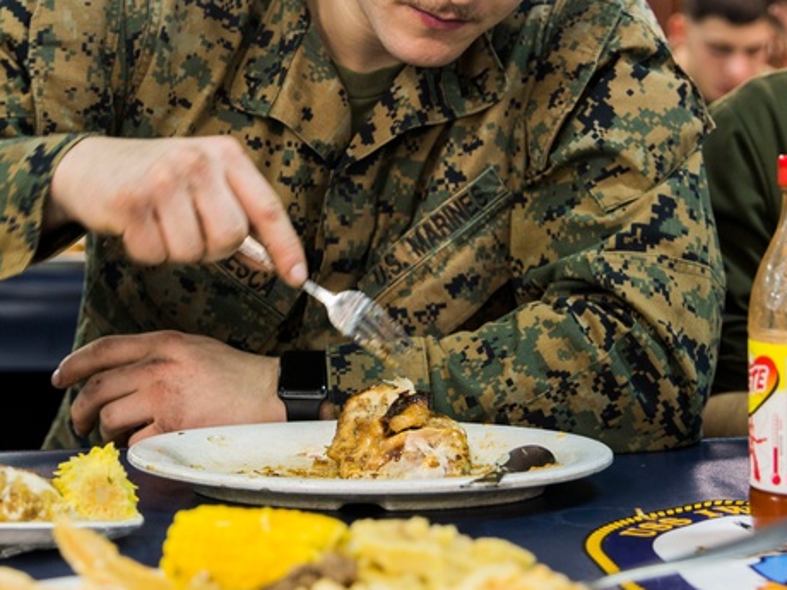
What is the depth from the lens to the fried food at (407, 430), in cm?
136.3
